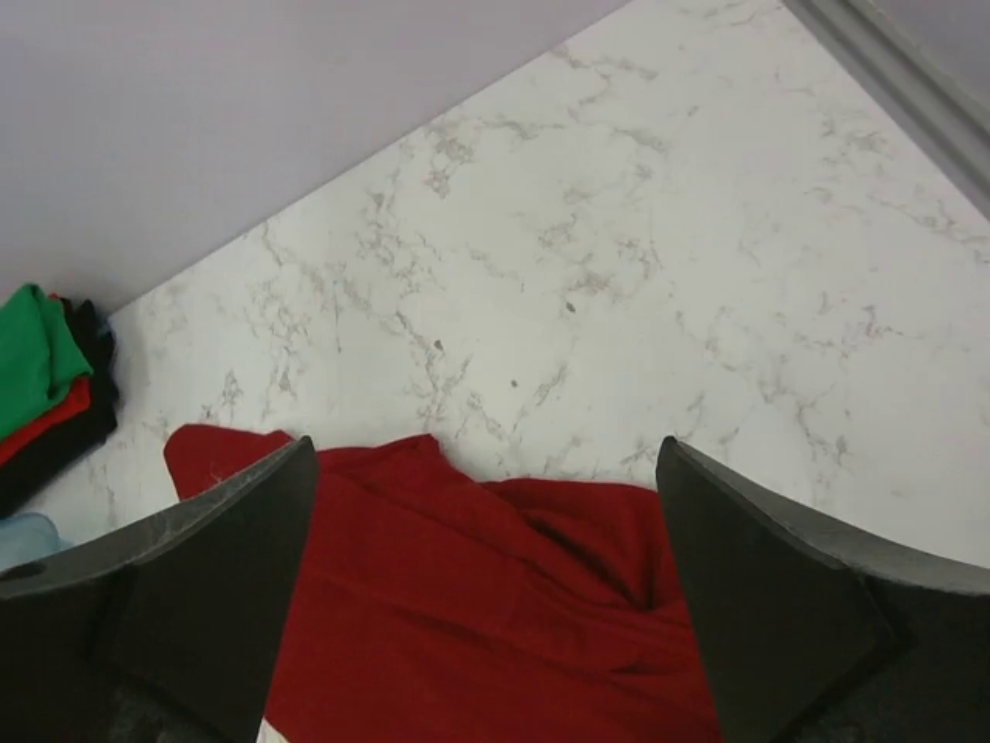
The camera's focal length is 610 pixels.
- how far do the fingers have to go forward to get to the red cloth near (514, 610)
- 5.5 cm
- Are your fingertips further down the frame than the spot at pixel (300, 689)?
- no
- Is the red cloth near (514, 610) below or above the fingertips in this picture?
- below
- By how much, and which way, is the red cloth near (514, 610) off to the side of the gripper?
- right by 1.7 cm
